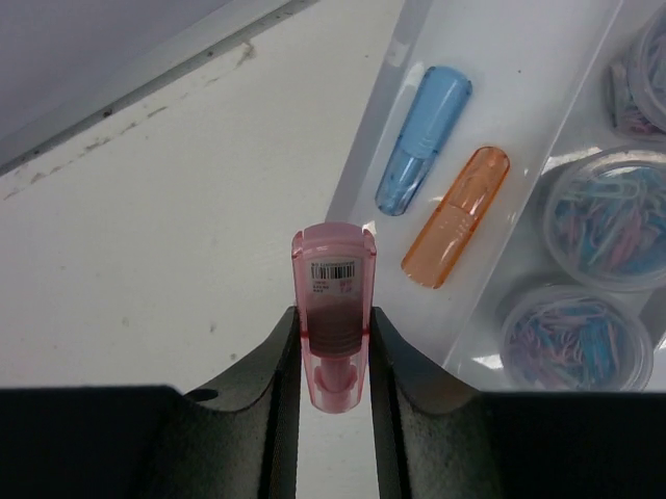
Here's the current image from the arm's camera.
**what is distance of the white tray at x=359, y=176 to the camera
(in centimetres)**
24.7

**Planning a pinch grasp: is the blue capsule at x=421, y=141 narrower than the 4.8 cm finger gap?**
yes

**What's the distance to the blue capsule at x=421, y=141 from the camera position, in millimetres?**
225

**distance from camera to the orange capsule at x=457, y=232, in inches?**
9.0

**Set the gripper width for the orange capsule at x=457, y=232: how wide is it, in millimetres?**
24

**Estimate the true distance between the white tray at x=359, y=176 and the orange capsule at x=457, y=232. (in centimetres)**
6.7

